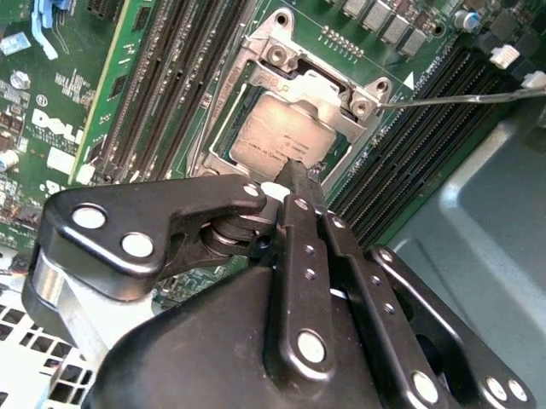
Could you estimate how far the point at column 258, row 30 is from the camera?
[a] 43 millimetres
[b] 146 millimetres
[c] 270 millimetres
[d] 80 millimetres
[b] 146 millimetres
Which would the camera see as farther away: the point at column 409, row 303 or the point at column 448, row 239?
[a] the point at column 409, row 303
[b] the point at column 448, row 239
[b] the point at column 448, row 239
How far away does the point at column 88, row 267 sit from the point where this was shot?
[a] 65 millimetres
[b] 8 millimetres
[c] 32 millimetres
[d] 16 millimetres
[a] 65 millimetres
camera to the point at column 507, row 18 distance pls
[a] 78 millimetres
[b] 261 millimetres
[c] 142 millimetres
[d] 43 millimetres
[c] 142 millimetres
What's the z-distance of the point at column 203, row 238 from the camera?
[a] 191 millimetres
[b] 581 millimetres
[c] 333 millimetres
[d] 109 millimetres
[d] 109 millimetres
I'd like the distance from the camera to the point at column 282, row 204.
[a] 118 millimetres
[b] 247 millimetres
[a] 118 millimetres
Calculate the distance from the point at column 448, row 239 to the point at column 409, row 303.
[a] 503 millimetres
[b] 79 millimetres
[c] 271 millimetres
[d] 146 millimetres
[b] 79 millimetres
